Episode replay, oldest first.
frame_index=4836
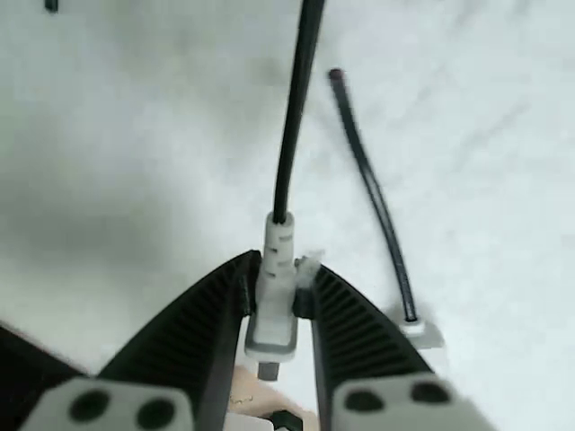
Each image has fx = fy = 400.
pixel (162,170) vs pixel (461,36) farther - pixel (162,170)
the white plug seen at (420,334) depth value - 19 centimetres
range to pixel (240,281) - 12 centimetres
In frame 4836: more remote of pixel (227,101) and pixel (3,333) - pixel (3,333)
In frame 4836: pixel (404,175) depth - 17 centimetres
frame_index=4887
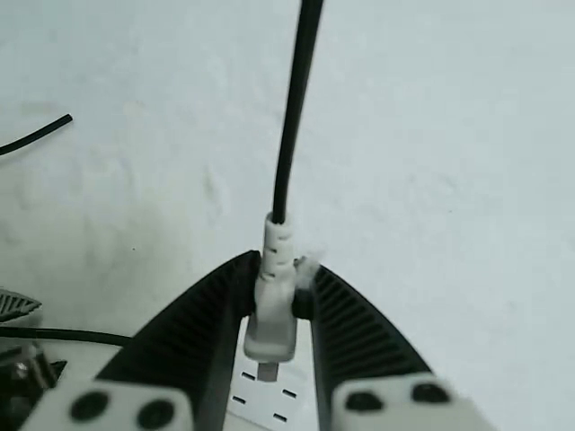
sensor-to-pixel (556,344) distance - 23 centimetres
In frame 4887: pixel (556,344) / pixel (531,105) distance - 14 centimetres
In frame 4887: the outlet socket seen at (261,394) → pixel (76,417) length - 16 centimetres
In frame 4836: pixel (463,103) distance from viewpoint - 15 centimetres
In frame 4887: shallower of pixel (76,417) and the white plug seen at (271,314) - pixel (76,417)
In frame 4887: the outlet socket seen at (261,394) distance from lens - 21 centimetres
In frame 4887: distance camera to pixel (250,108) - 24 centimetres
